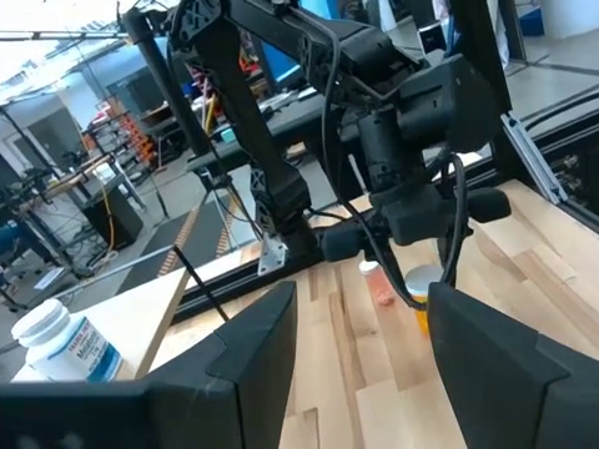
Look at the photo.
Of the two, pixel x=51, y=41 and pixel x=267, y=114, the farther is pixel x=51, y=41.
Of the two, pixel x=217, y=57 and pixel x=423, y=172, the farther is pixel x=217, y=57.
Of the two, pixel x=296, y=413 and pixel x=463, y=258, the farther is pixel x=463, y=258.
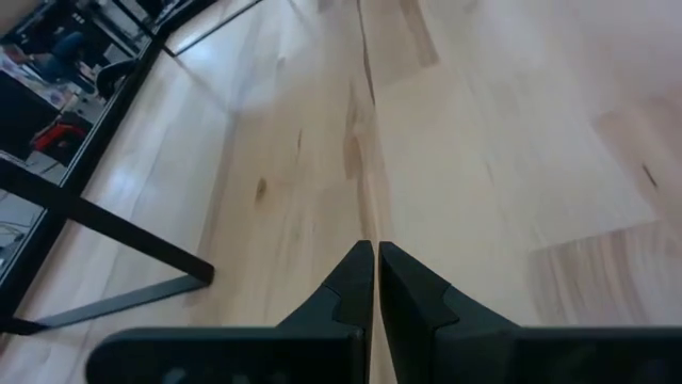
Of the two, pixel x=436, y=64 and pixel x=320, y=291, the farther is pixel x=436, y=64.
Of the two, pixel x=376, y=152 and pixel x=450, y=270, the farther is pixel x=376, y=152.
Of the two, pixel x=209, y=41 and pixel x=647, y=44, the farther is pixel x=209, y=41.
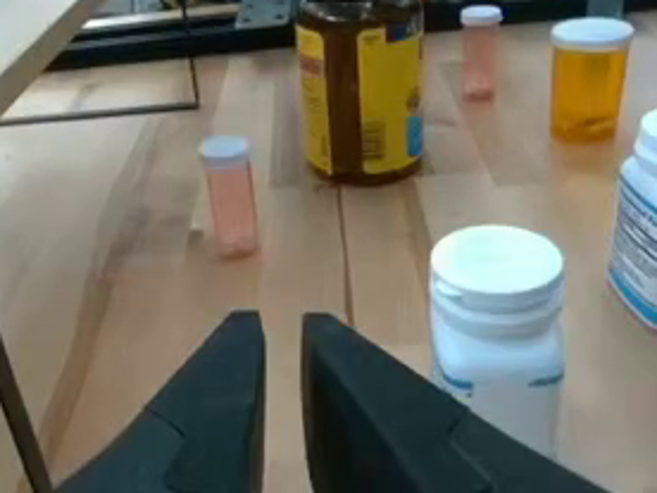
Of the two, pixel x=305, y=301 and pixel x=132, y=453, the farther is pixel x=305, y=301.
Of the two, pixel x=258, y=67 and pixel x=77, y=313, the farther is pixel x=258, y=67.
Of the two, pixel x=103, y=475 and pixel x=393, y=27, the farther is pixel x=393, y=27.
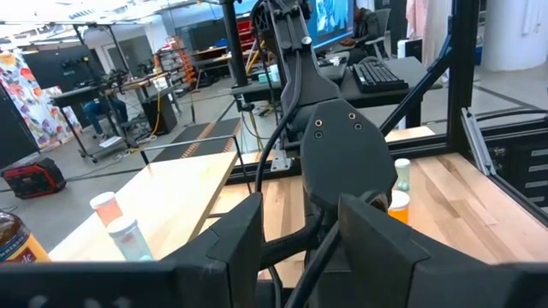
Of the two, pixel x=329, y=140 and pixel x=416, y=100, the farther is pixel x=416, y=100.
Of the two, pixel x=244, y=228 and pixel x=171, y=39, the farther is pixel x=171, y=39.
Of the two, pixel x=93, y=228 and pixel x=257, y=96, the farther is pixel x=257, y=96.
